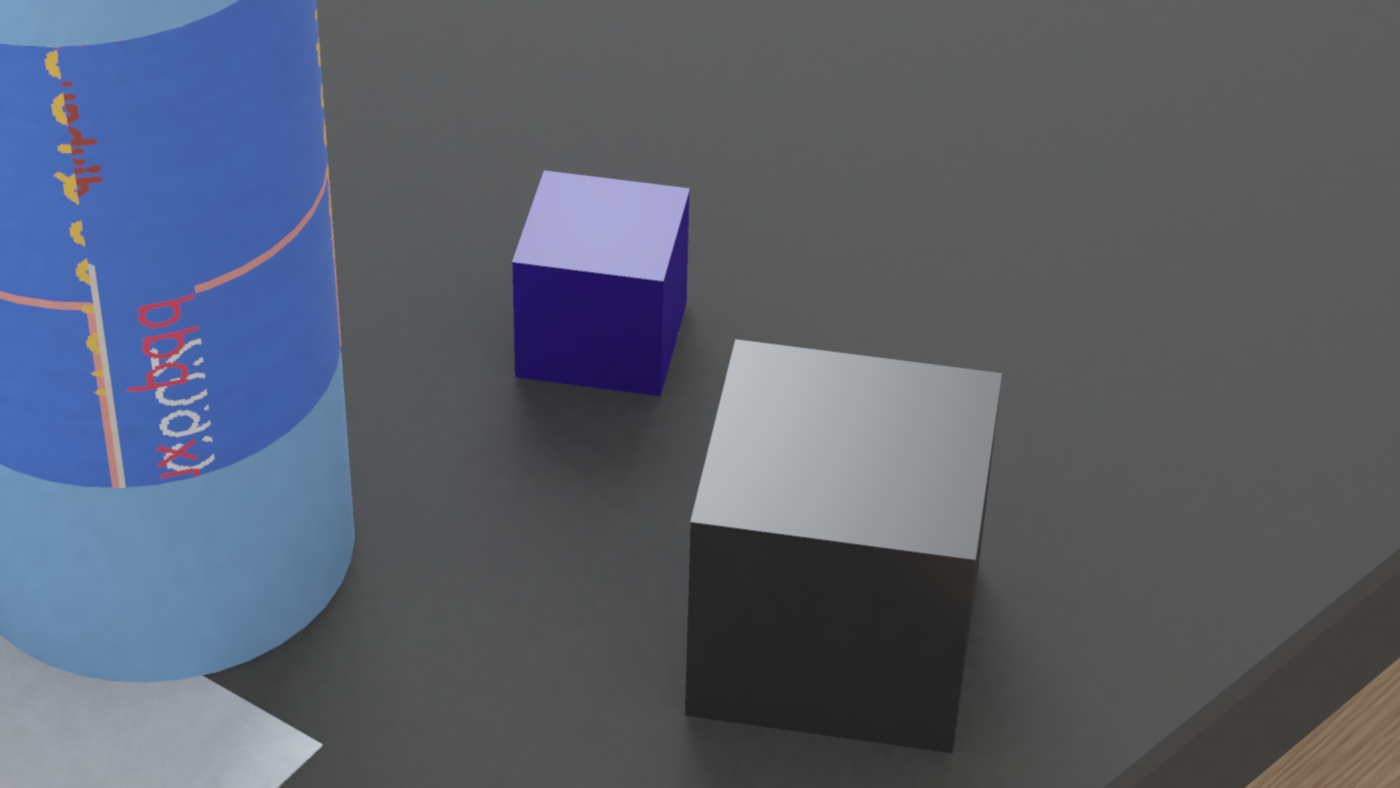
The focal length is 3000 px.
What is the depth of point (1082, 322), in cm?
51.7
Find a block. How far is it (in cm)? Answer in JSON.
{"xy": [600, 283], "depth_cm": 48.6}
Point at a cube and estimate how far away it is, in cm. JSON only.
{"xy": [839, 545], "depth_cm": 41.8}
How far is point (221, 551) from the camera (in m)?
0.435
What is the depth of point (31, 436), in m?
0.417
